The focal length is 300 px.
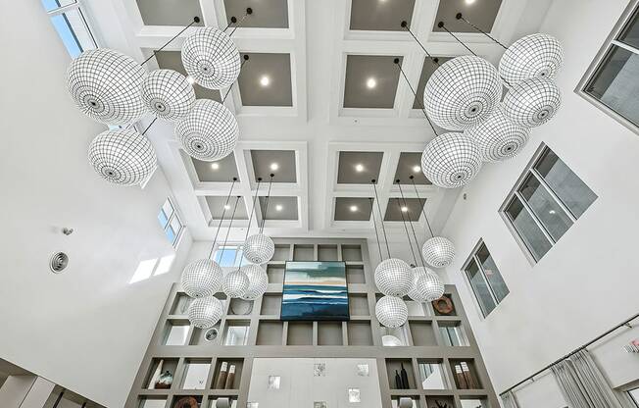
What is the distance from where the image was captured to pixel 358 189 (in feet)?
21.7

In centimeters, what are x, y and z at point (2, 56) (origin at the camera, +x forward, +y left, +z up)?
(307, 323, 150)

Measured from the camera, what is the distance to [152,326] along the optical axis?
6.06 meters

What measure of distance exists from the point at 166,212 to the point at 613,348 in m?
7.50

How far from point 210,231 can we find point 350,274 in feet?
12.0

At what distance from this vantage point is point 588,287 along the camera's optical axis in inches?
140

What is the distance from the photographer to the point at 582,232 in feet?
12.1

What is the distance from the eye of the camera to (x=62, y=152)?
3.82 meters

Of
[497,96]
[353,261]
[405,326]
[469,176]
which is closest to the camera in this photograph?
[497,96]

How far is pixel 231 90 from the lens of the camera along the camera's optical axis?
489 centimetres

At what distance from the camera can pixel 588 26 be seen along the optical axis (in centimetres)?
365

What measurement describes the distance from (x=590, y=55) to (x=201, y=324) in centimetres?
648

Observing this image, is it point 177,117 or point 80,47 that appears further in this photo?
point 80,47

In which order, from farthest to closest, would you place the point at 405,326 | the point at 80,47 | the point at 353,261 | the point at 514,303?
1. the point at 353,261
2. the point at 405,326
3. the point at 514,303
4. the point at 80,47

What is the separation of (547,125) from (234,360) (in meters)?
6.60

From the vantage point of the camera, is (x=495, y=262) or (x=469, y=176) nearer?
(x=469, y=176)

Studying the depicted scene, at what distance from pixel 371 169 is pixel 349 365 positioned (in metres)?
3.85

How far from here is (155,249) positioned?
6.09 meters

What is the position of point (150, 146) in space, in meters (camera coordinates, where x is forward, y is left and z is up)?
(2.78, 1.56, 0.53)

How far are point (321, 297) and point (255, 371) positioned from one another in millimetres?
1947

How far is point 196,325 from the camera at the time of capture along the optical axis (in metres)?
4.86

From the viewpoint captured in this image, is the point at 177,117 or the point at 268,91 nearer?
the point at 177,117

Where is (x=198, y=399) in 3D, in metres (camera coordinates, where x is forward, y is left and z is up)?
(5.44, 2.19, -3.54)
